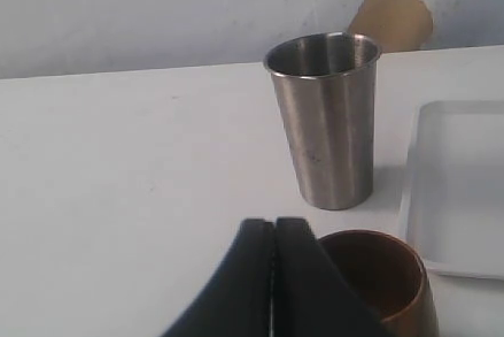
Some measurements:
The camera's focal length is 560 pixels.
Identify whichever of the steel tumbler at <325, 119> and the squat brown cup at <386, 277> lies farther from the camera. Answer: steel tumbler
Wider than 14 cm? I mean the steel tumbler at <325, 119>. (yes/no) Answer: no
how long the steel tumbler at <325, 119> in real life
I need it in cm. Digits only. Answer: 13.6
